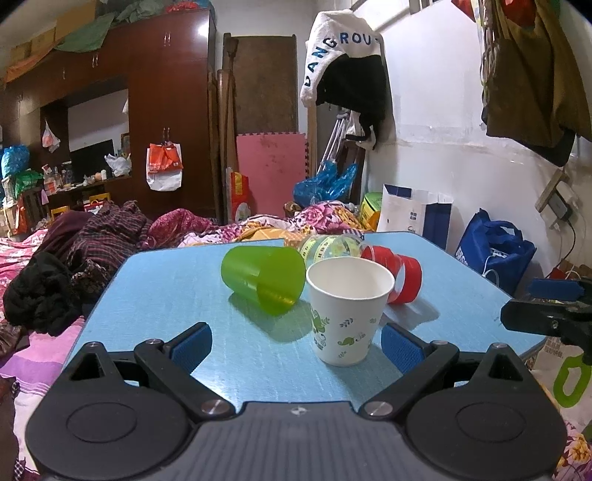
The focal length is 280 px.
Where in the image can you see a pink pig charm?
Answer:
Pink pig charm not found.
how far away is the white paper cup from the camera in this shot
Spell it out.
Answer:
Twenty centimetres.
I'd like the distance from the camera to the blue table near [167, 296]. Spell it out.
Answer:
Thirty-three centimetres.
Depth reading at the green plastic cup near [264, 279]? Spell it out.
Answer:
Twenty-eight centimetres.
